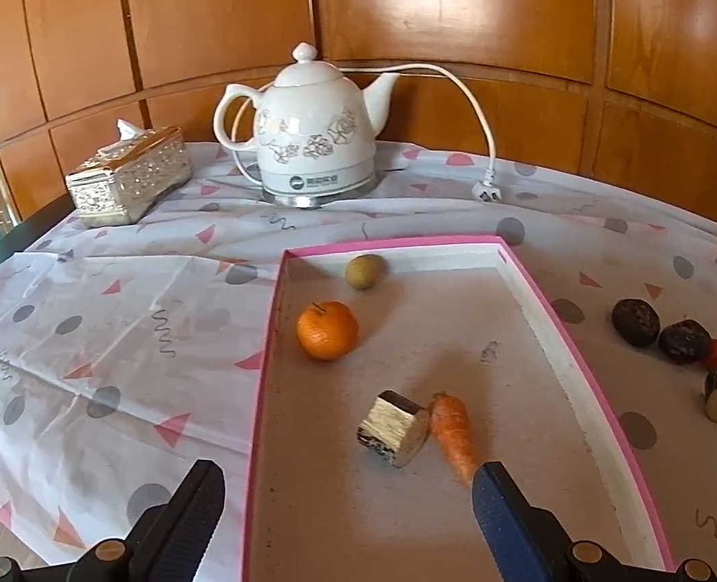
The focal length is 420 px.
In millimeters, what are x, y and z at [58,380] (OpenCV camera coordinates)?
(-248, 64, 274)

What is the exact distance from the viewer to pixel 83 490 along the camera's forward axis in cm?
19.6

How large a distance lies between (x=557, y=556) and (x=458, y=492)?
137 millimetres

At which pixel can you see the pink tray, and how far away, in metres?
(531,379), 0.251 metres

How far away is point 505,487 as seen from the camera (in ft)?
0.299

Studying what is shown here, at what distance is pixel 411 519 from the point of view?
18.0cm

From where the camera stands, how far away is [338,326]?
26.0cm

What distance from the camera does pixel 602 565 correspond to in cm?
5.8

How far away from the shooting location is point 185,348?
0.981 ft

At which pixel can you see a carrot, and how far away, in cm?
[453,428], 20.5 cm

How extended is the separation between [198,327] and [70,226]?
44.8cm

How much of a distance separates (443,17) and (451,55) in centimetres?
5.6

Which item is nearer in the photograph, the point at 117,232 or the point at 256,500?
the point at 256,500

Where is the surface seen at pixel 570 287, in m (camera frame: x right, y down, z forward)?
(0.190, -0.008, 0.342)

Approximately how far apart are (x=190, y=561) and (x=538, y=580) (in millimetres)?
75

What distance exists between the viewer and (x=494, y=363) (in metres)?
0.265

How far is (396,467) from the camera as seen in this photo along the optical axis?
0.206 metres

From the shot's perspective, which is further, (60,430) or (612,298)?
(612,298)

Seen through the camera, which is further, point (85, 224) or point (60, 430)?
point (85, 224)
